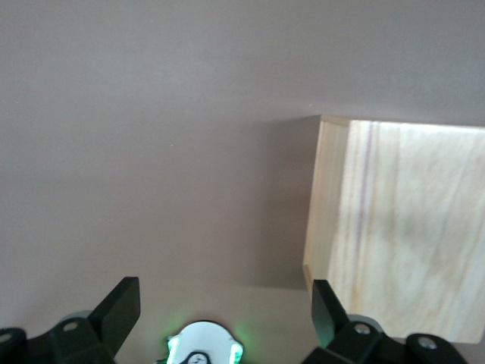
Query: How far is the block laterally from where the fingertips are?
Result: Around 23.4 centimeters to the right.
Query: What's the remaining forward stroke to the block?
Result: About 26.6 centimeters.
